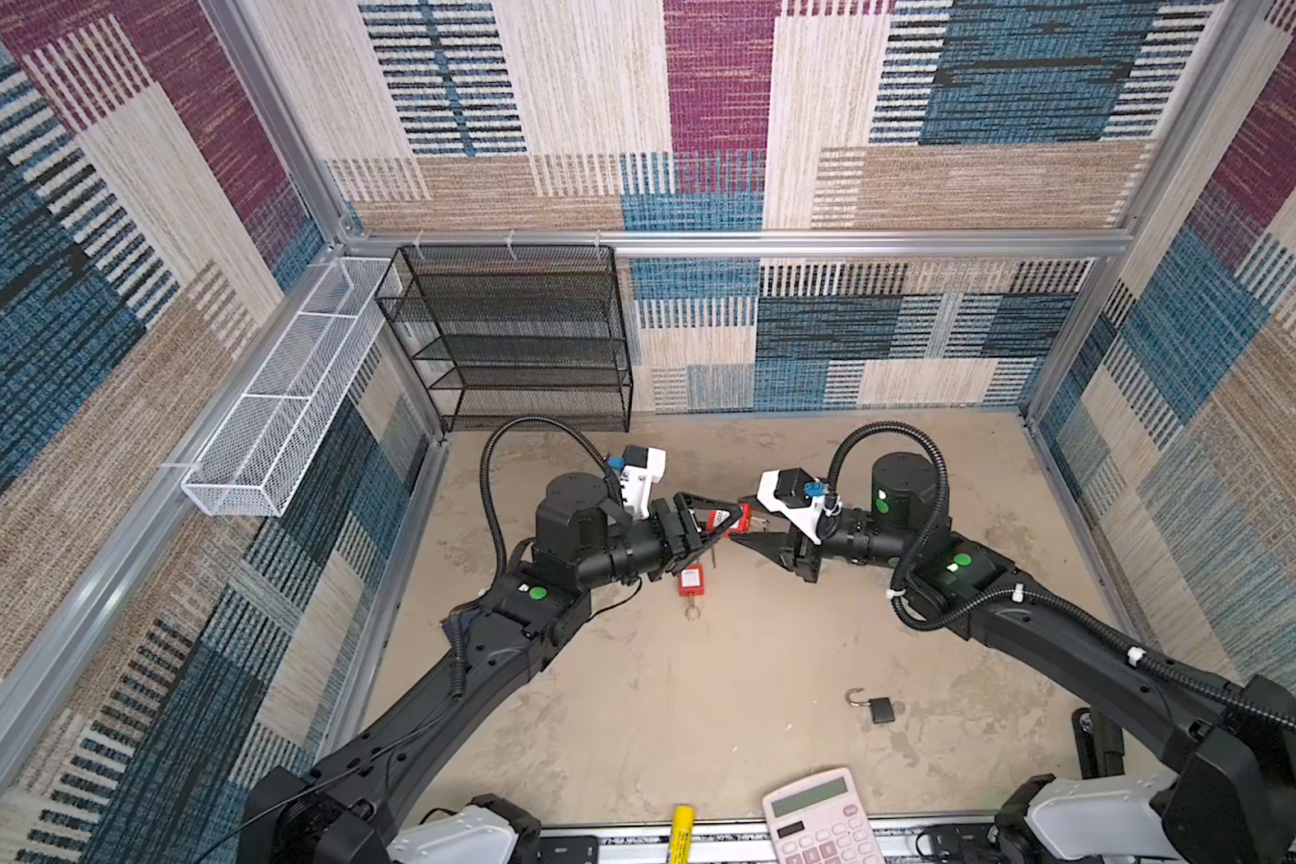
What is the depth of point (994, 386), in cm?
125.3
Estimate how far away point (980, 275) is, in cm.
106.6
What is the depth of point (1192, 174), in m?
0.87
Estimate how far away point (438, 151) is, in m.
0.87
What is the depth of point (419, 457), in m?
1.22
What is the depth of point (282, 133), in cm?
81.5
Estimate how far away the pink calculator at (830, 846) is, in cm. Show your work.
Endpoints: (783, 862), (876, 831)
Physical size ≈ 11.9 cm
Size in the image = √((876 - 783)² + (862 - 831)²) = 98 px
Focal length ≈ 620 px
Depth = focal length × physical size / size in the image = 620 × 11.9 / 98 = 75.3 cm
